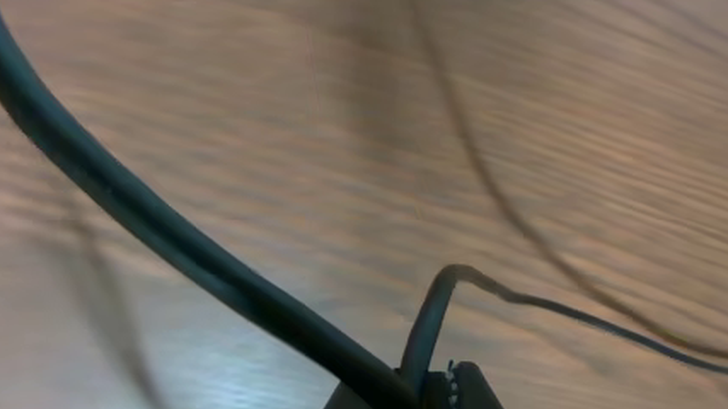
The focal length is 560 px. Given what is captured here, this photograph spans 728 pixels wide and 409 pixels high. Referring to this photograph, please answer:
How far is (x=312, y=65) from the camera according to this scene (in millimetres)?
292

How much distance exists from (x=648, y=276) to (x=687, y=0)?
164 mm

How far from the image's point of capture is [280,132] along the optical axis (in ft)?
0.952

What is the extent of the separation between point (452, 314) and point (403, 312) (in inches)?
1.04

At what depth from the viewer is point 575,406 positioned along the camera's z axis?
295mm

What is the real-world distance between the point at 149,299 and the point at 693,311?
0.295 m

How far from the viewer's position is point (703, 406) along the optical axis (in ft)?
0.983

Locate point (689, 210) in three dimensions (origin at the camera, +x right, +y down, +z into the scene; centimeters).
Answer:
(18.8, 0.3, 30.2)

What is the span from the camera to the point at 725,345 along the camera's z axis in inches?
11.87

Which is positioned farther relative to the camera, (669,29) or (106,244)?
(669,29)

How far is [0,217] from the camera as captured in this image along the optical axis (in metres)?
0.281

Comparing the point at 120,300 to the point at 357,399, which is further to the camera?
the point at 120,300

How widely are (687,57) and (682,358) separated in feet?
0.575

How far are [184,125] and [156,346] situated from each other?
0.111 meters

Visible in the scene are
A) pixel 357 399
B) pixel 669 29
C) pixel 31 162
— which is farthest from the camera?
pixel 669 29

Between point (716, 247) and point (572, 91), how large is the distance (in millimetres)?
126

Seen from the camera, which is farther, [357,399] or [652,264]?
[652,264]

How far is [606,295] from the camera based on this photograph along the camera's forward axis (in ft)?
0.977

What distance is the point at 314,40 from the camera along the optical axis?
29.3 cm

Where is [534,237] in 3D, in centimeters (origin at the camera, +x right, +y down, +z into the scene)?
(9.4, 1.8, 29.6)

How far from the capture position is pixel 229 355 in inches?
11.23

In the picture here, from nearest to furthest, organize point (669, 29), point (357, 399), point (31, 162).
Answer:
1. point (357, 399)
2. point (31, 162)
3. point (669, 29)

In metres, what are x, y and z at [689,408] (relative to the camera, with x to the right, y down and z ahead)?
(0.186, 0.117, 0.299)
